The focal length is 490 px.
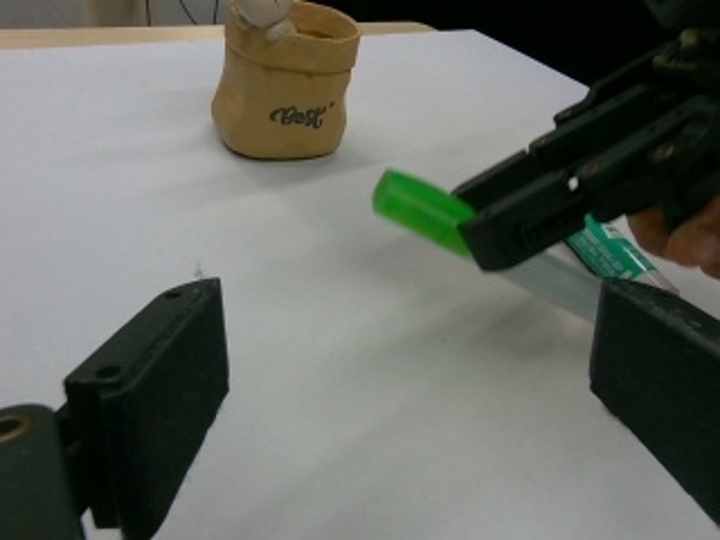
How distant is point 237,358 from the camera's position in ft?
0.628

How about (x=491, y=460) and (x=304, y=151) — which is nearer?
(x=491, y=460)

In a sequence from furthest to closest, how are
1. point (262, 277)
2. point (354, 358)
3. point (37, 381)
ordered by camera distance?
point (262, 277), point (354, 358), point (37, 381)

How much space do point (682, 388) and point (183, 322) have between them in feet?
0.258

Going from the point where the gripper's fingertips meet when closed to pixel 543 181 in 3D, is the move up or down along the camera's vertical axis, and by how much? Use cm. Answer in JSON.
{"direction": "up", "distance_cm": 3.7}

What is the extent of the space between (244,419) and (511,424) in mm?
105

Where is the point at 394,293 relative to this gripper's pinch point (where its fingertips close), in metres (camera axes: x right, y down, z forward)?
(0.004, 0.005, 0.126)

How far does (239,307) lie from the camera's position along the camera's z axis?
0.693 feet

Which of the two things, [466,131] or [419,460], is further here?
[466,131]

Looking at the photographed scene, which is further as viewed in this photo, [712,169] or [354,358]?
[354,358]

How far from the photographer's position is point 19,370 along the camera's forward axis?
17.0 centimetres

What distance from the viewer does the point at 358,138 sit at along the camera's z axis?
35.2 centimetres

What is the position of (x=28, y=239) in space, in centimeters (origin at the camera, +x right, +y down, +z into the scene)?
(-14.7, -1.3, 21.6)

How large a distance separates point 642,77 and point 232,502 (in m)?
0.221

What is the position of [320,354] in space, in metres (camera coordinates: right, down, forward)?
(-0.016, 0.035, 0.202)

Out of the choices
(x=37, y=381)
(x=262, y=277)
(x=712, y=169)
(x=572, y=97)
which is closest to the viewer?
(x=712, y=169)

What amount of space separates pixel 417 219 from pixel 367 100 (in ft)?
0.856

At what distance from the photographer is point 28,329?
183mm

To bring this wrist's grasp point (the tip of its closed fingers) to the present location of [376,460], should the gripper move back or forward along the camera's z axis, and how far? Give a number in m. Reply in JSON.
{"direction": "forward", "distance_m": 0.060}

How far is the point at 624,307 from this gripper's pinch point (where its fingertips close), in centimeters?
4.4

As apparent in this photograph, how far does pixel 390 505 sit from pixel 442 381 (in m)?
0.059

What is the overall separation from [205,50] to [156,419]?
421 millimetres

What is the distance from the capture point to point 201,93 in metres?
0.356

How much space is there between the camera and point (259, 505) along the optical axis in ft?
0.501

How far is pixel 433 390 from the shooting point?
200mm

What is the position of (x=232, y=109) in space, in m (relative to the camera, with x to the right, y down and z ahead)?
(-0.074, -0.093, 0.283)

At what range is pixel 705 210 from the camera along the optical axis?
0.168m
